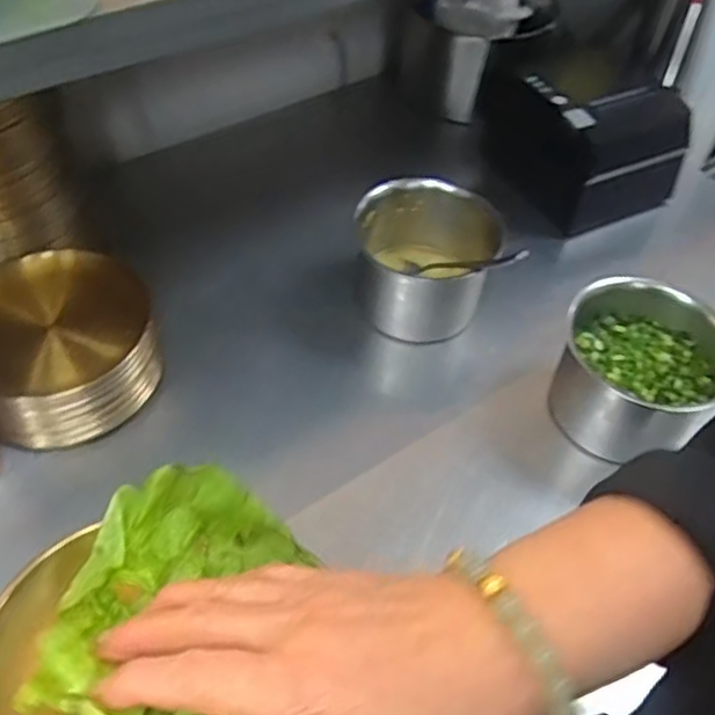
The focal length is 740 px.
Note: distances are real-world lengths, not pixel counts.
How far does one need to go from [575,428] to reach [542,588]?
15.33 inches

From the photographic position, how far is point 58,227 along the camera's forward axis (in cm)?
72.4

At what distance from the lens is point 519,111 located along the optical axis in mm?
790

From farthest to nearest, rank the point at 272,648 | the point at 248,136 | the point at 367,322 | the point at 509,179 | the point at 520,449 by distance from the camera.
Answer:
the point at 248,136, the point at 509,179, the point at 367,322, the point at 520,449, the point at 272,648

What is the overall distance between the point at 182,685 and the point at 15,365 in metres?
0.433

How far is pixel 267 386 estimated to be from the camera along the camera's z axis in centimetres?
66.1

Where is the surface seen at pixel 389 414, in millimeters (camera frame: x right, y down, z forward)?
(30, 52, 684)

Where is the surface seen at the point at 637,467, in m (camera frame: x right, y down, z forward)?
(0.117, 0.046, 0.313)

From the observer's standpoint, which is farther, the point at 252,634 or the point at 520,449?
the point at 520,449

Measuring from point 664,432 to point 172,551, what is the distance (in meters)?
0.392

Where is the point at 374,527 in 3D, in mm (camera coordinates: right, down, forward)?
(14, 134, 590)

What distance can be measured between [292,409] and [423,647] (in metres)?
0.414

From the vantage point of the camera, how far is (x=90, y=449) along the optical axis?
61.7 cm

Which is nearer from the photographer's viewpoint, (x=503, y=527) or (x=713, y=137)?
(x=503, y=527)

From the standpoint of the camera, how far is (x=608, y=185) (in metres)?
0.775

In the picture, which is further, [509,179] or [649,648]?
[509,179]

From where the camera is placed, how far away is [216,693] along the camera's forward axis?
0.245m

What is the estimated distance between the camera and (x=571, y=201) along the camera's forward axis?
79.5 centimetres

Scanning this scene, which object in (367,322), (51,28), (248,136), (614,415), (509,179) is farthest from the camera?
(248,136)

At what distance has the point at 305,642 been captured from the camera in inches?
9.91

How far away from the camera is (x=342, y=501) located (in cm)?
59.4

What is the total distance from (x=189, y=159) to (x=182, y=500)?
68.0 centimetres

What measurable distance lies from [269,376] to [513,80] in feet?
1.394
